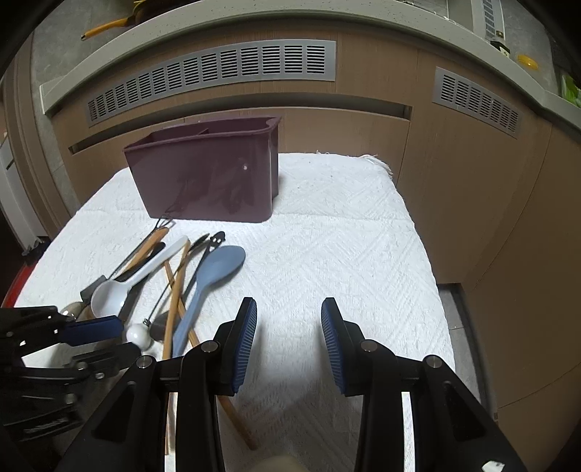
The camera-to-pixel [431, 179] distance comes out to 16.2 inches.
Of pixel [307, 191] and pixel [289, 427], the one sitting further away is pixel [307, 191].
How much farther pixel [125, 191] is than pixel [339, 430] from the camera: 9.2 inches.
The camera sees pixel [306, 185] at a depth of 12.3 inches.
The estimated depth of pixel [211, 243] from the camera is 9.0 inches.
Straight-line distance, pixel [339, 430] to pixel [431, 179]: 19.5 inches.
